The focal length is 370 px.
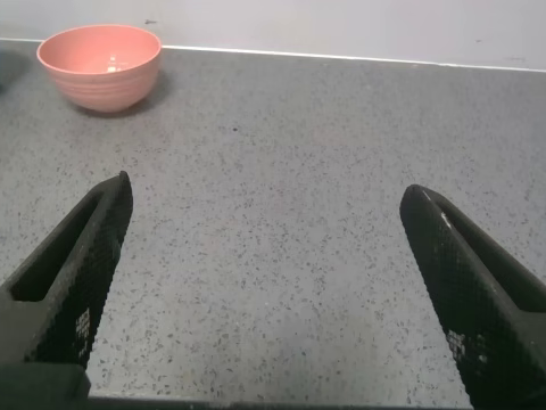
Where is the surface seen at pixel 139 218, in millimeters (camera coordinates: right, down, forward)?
(-128, 12, 343)

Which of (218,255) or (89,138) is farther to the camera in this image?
(89,138)

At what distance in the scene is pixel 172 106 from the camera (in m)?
0.488

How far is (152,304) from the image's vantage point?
280 millimetres

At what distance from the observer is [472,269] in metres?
0.086

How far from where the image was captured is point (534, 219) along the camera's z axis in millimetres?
400

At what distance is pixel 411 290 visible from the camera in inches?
12.56

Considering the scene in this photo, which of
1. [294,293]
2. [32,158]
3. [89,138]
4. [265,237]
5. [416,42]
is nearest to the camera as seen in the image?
[294,293]

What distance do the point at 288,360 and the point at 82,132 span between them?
35.6 centimetres

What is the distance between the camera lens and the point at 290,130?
1.551 feet

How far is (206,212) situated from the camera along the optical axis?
0.357 meters

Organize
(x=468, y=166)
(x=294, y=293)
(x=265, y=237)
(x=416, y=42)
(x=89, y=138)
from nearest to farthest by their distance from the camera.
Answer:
(x=294, y=293) → (x=265, y=237) → (x=89, y=138) → (x=468, y=166) → (x=416, y=42)

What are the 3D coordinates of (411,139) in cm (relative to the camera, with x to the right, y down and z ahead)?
(17.1, -8.2, 48.2)

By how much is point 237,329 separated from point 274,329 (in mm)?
28

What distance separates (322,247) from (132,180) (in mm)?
206

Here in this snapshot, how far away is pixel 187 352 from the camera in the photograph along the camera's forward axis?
0.846 feet

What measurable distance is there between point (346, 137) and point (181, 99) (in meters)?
0.227

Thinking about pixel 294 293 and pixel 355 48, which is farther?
pixel 355 48

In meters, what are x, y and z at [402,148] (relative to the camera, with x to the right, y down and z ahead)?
(0.155, -0.068, 0.466)

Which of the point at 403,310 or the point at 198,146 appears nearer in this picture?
the point at 403,310

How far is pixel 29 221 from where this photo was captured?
1.063 feet

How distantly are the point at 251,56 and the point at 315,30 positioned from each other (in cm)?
11.0

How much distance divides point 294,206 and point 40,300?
1.018 feet
